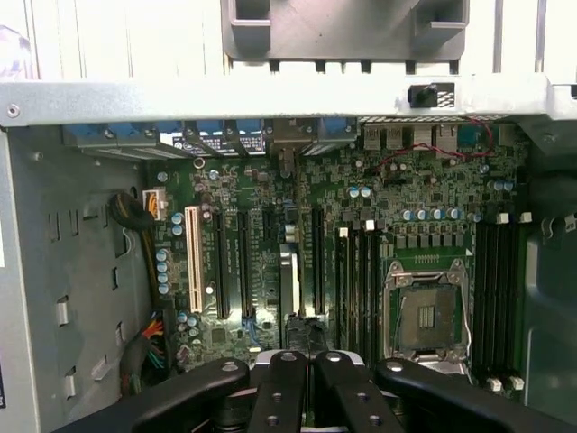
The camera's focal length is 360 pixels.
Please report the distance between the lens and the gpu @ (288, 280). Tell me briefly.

That's 0.232 m.

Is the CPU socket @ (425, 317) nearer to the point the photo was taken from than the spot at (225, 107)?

no

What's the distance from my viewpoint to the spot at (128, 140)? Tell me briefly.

Roughly 0.180 m.

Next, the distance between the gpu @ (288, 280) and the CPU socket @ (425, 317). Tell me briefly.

Roughly 0.152 m in a straight line.

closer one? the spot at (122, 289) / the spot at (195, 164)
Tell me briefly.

The spot at (122, 289) is closest.

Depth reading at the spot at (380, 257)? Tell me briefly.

Depth: 0.305 m.

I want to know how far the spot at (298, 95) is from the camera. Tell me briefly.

Approximately 0.143 m.

